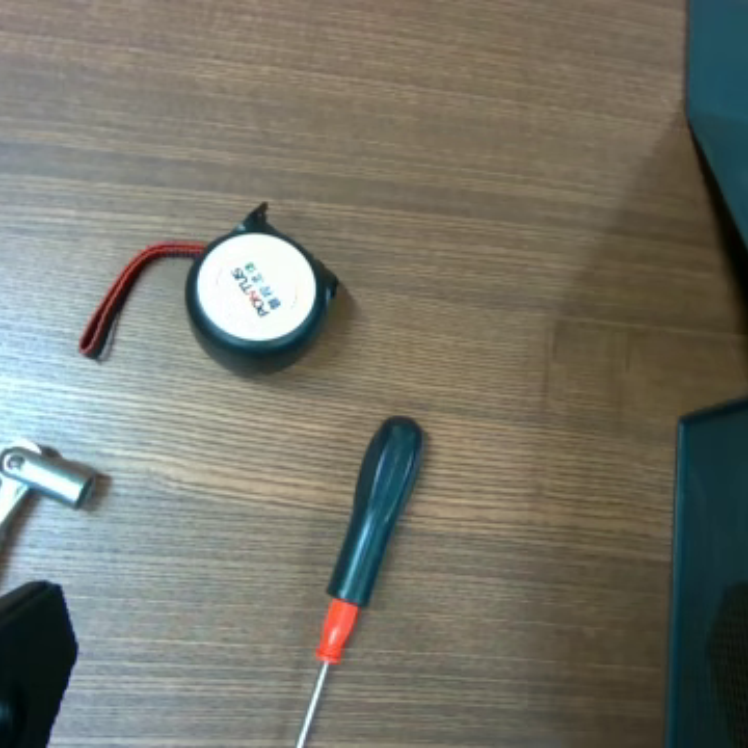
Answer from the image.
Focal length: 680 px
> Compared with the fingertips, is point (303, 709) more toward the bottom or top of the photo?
bottom
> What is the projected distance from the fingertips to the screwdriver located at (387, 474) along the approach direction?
15.2 cm
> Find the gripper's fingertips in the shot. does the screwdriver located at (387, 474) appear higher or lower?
higher
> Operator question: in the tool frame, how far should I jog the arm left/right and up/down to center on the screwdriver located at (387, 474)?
left 0.3 cm, then down 8.0 cm
